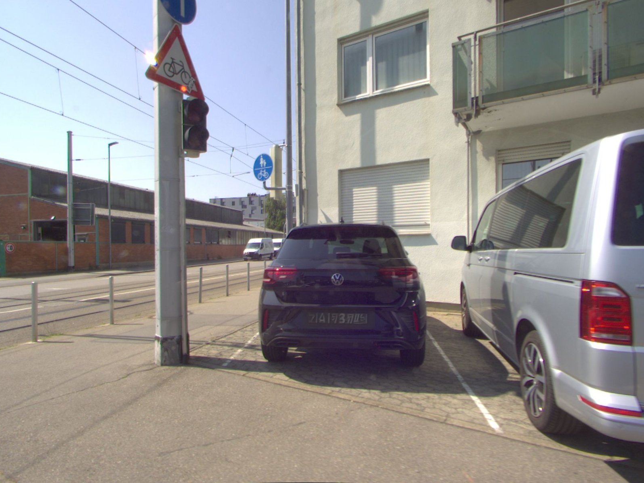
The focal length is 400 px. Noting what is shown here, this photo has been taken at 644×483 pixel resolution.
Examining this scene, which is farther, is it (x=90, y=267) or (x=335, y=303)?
(x=90, y=267)

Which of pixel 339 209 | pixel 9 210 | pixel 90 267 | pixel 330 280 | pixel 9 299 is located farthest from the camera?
pixel 9 210

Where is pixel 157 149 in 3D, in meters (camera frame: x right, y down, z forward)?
(-1.85, -0.99, 4.39)

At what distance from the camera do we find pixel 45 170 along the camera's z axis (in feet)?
102

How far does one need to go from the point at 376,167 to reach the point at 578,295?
6.35 meters

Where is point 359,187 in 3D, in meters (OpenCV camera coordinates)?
(0.80, -1.11, 8.53)

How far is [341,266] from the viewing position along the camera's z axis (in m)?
3.76

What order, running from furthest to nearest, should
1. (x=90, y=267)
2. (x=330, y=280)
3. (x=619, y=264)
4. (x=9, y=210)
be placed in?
(x=9, y=210), (x=90, y=267), (x=330, y=280), (x=619, y=264)

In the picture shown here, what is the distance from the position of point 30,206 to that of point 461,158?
34.2 meters

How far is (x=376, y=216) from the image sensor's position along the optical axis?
834 centimetres

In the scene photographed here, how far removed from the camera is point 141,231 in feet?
110

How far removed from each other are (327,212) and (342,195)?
48 cm

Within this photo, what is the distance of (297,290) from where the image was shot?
3.80 m

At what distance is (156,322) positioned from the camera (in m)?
7.39

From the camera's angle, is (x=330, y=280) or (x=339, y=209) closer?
(x=330, y=280)

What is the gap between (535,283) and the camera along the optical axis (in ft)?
9.66

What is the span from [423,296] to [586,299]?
5.57 ft

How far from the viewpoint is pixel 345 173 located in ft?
28.6

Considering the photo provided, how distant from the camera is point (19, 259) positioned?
2283 cm

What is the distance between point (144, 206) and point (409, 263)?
44.7m

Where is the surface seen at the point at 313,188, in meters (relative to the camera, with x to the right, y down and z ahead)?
(-0.19, -1.14, 9.01)

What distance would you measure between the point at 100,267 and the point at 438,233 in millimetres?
28447

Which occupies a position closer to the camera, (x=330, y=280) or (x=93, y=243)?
(x=330, y=280)
